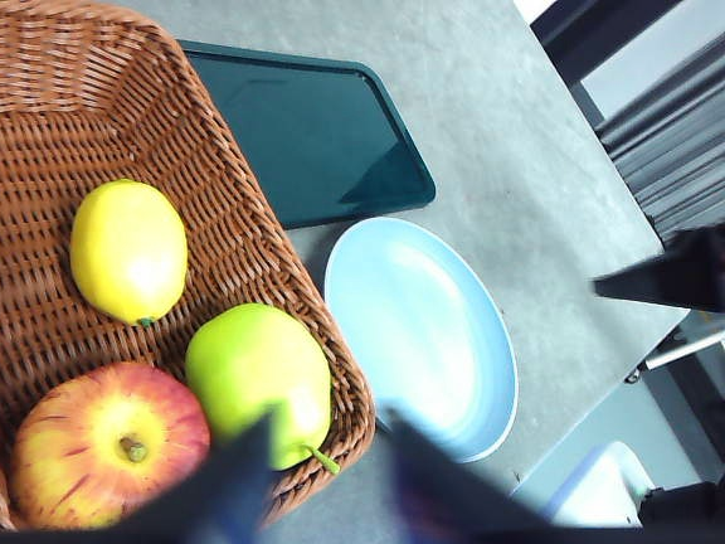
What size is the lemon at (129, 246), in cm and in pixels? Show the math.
Physical size ~ 7.3 cm
Edge pixels: (129, 180), (129, 324)
Size in pixels = 324 - 180 = 144 px
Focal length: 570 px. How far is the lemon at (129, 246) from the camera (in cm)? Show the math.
Depth = focal length * physical size / size in pixels = 570 * 7.3 / 144 = 28.9 cm
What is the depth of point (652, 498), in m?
0.557
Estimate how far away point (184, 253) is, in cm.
30.2
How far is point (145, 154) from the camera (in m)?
0.363
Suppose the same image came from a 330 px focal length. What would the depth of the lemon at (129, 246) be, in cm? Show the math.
Depth = focal length * physical size / size in pixels = 330 * 7.3 / 144 = 16.7 cm
